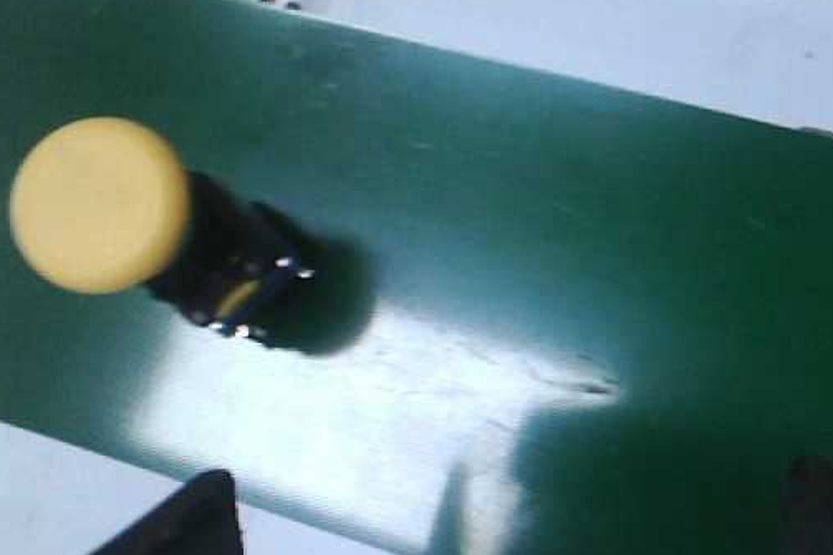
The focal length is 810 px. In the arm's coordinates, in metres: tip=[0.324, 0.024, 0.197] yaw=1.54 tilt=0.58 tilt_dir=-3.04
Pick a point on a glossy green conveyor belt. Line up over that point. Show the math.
Glossy green conveyor belt: at (600, 302)
Where the gripper would land: (562, 506)
Offset right in the picture ≈ 0.013 m
Offset up in the picture ≈ 0.056 m
Picture right, in the arm's axes = (cos(yaw), sin(yaw)) = (cos(1.54), sin(1.54)) = (0.031, 1.000)
Picture up, in the arm's axes = (-sin(yaw), cos(yaw)) = (-1.000, 0.031)
Move = offset right * picture right + offset up * picture up = 0.013 * (0.031, 1.000) + 0.056 * (-1.000, 0.031) = (-0.056, 0.015) m
Target = tip + move = (0.324, 0.024) + (-0.056, 0.015) = (0.268, 0.039) m
Length of the move = sqrt((-0.056)^2 + 0.015^2) = 0.058 m
Lined up before moving (within 0.02 m)? 0.058 >= 0.02, so no
